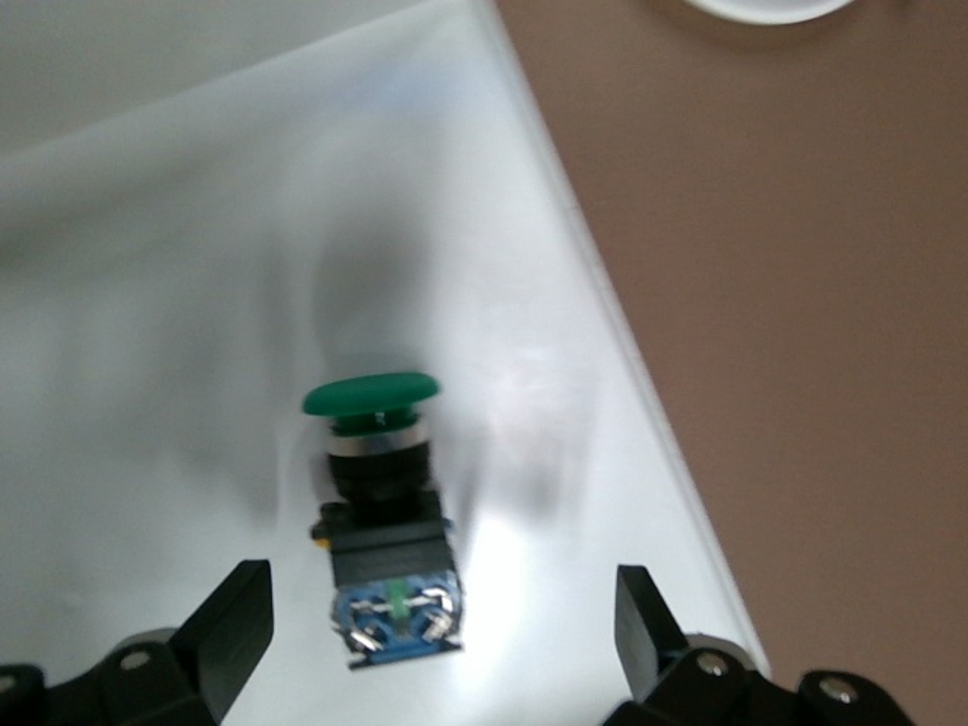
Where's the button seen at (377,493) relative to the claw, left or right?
Left, judging by the image.
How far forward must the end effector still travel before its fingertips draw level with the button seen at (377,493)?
Around 1.6cm to go.
